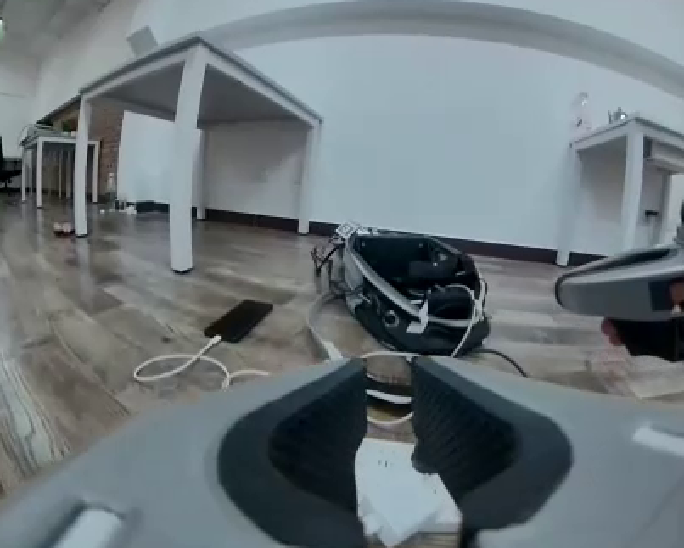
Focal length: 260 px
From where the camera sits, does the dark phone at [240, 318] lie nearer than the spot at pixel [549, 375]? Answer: No
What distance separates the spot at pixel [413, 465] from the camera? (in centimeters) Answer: 23.6 cm
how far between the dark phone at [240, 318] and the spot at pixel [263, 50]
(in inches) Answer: 77.8 in
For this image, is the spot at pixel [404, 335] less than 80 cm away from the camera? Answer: Yes
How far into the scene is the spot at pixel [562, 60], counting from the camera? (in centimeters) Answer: 85.8 cm
